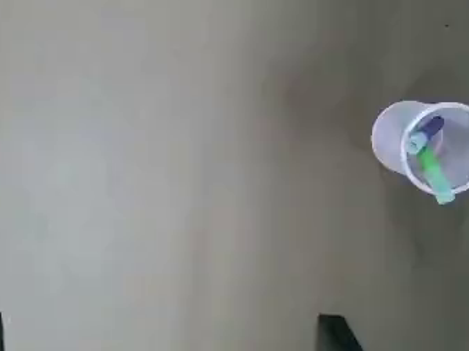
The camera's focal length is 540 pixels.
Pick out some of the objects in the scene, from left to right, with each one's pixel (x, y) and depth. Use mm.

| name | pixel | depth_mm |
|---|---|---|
| purple marker | [417, 141] | 539 |
| green marker | [429, 165] | 540 |

